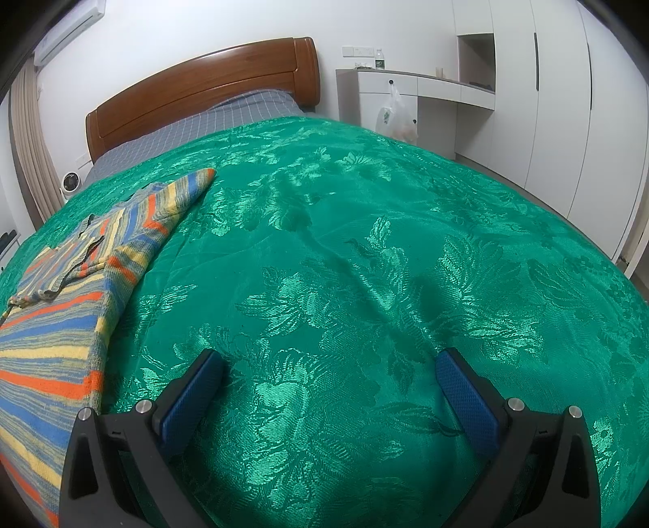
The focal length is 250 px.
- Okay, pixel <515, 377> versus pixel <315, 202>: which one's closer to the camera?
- pixel <515, 377>
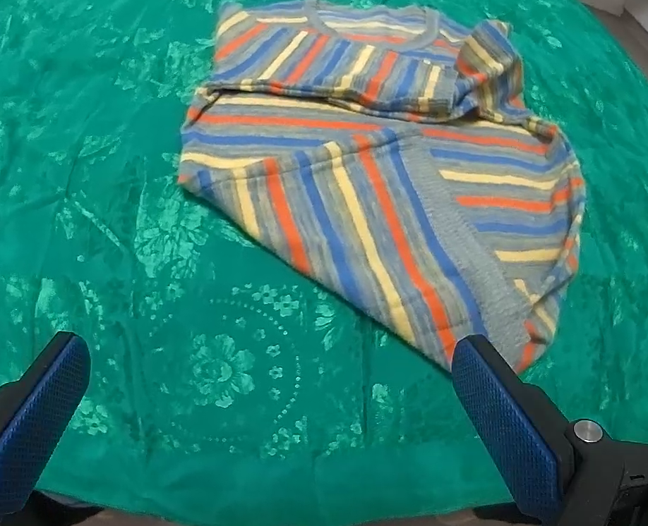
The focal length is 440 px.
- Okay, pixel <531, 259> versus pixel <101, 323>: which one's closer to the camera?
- pixel <101, 323>
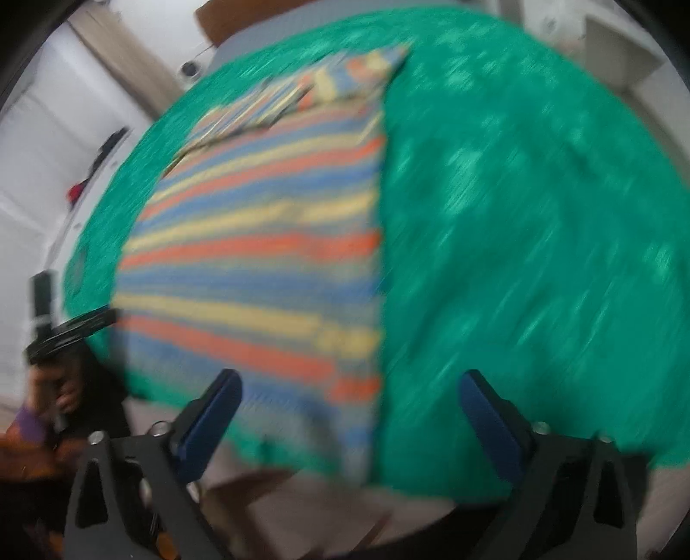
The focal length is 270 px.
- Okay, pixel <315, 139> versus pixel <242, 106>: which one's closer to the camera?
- pixel <315, 139>
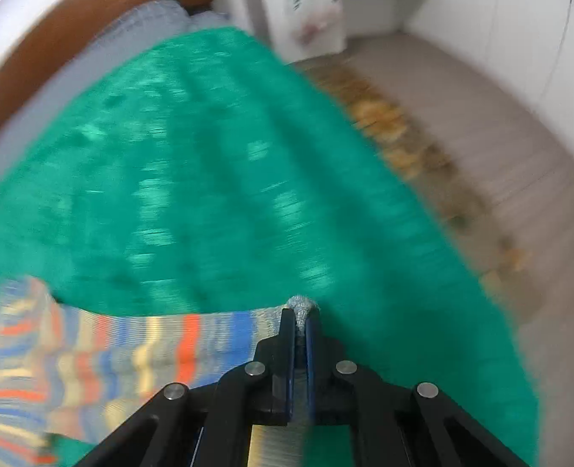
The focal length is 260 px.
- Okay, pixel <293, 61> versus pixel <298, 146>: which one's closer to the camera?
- pixel <298, 146>
